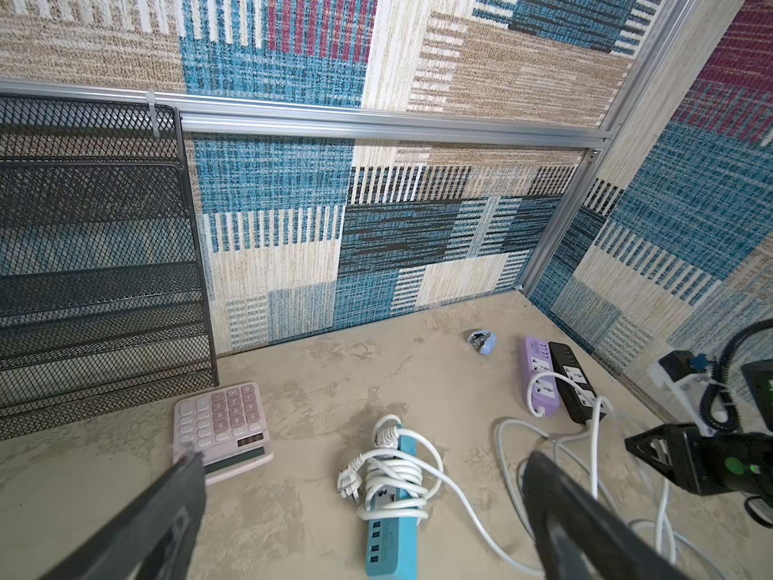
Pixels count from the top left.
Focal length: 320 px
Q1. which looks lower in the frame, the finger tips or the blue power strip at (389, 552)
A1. the blue power strip at (389, 552)

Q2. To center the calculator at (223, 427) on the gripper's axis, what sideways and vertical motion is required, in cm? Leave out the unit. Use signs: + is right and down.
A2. -20.1, 28.9

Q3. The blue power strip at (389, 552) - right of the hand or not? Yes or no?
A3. yes

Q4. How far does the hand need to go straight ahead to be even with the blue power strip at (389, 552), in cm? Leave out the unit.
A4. 13.1

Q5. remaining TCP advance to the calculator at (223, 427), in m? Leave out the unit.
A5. 0.259

